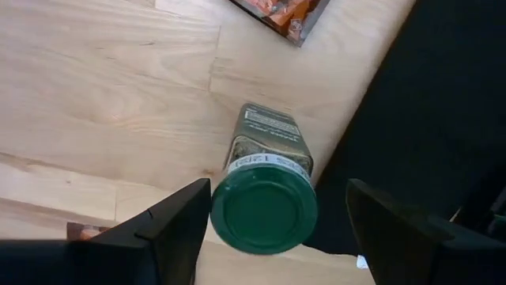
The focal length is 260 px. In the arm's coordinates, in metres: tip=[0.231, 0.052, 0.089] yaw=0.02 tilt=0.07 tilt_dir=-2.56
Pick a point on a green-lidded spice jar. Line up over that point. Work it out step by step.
Green-lidded spice jar: pixel (264, 212)
Where the gripper would land: (279, 187)
Error right in the image ≈ -0.006 m
Error up in the image ≈ -0.007 m
Image right, in the arm's axes = (cos(yaw), sin(yaw)) = (cos(0.02), sin(0.02)) = (1.000, 0.020)
Image up, in the arm's axes = (-sin(yaw), cos(yaw)) = (-0.020, 1.000)
Move = error right × image right + error up × image up = -0.006 × (1.000, 0.020) + (-0.007) × (-0.020, 1.000) = (-0.006, -0.007) m
Target = tip + move = (0.231, 0.052) + (-0.006, -0.007) = (0.225, 0.045) m
Length of the move = √((-0.006)² + (-0.007)²) = 0.009 m
Lined up to begin with (within 0.02 m)? 0.009 < 0.02, so yes
